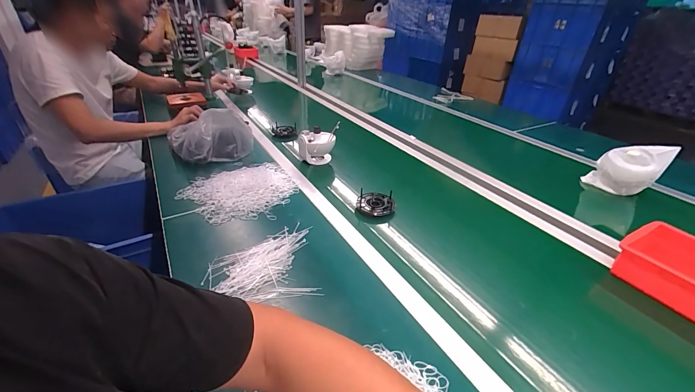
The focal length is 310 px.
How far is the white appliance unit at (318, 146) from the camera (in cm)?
103.2
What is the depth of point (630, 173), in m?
0.86
